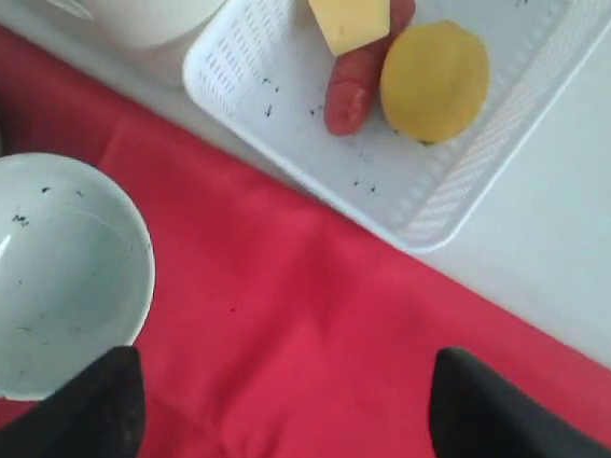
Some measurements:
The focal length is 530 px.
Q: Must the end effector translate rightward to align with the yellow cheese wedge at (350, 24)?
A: Yep.
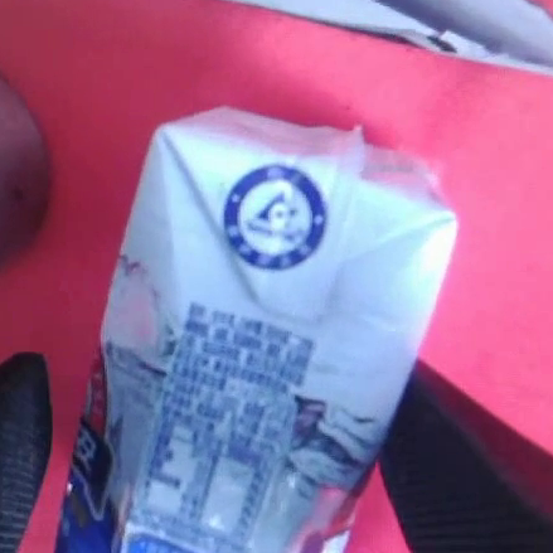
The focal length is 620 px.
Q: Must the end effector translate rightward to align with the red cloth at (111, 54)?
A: Nope.
